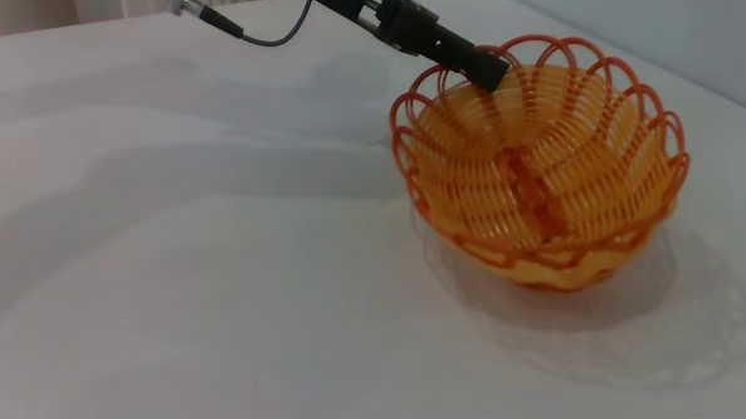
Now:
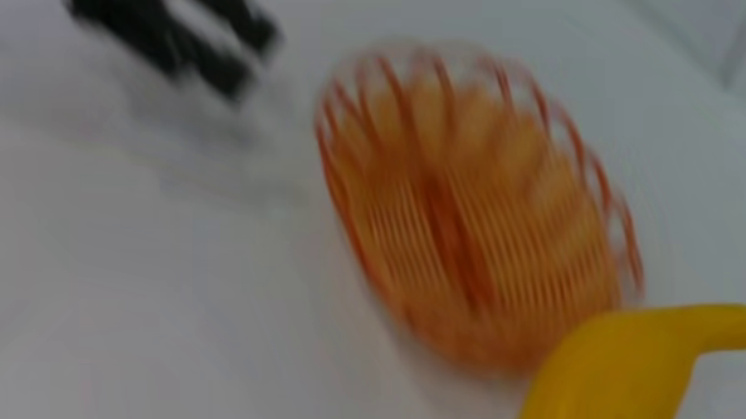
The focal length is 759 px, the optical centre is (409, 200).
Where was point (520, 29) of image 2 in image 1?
hidden
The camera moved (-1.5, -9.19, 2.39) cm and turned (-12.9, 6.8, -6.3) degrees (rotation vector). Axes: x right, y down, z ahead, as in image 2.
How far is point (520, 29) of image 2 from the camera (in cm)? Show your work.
In image 1: hidden, so can't triangulate
Depth by eye ≈ 55.7 cm
